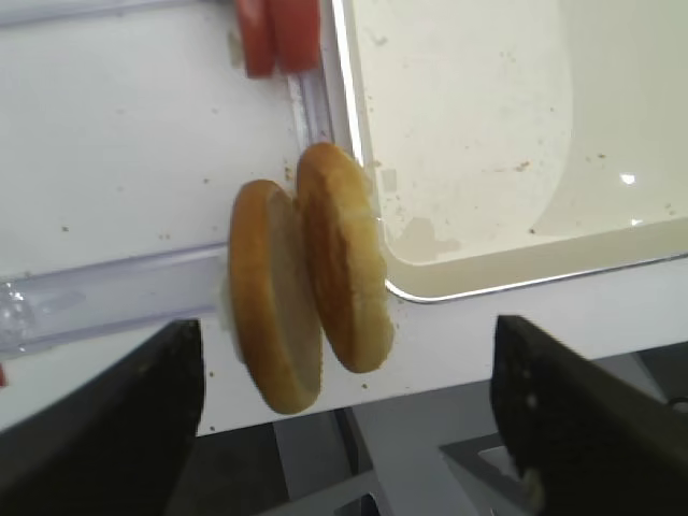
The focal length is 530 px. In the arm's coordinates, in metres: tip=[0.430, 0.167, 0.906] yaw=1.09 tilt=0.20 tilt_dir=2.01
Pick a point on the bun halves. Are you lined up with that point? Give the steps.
Bun halves: pixel (301, 273)
Going straight down, the gripper lands at: (324, 277)
Error right in the picture ≈ -0.007 m
Error up in the picture ≈ -0.005 m
Picture right, in the arm's axes = (cos(yaw), sin(yaw)) = (cos(1.09), sin(1.09)) = (0.462, 0.887)
Picture up, in the arm's axes = (-sin(yaw), cos(yaw)) = (-0.887, 0.462)
Move = error right × picture right + error up × picture up = -0.007 × (0.462, 0.887) + (-0.005) × (-0.887, 0.462) = (0.001, -0.009) m
New position = tip + move = (0.430, 0.167) + (0.001, -0.009) = (0.431, 0.158) m
Distance to move = √(0.001² + (-0.009)²) = 0.009 m
Lined up (within 0.02 m)? 0.009 < 0.02, so yes
